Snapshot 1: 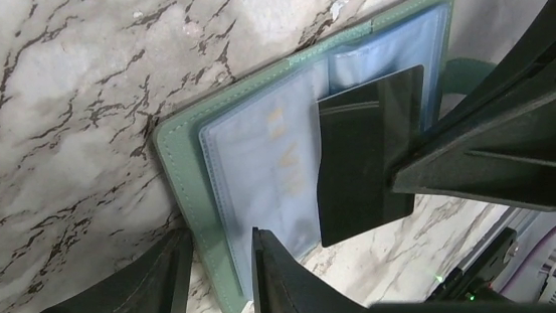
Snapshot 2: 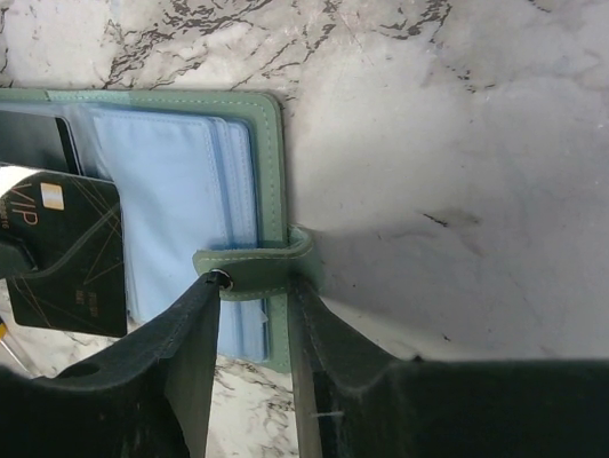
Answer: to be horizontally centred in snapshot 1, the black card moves left.
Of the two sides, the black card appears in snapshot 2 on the left.
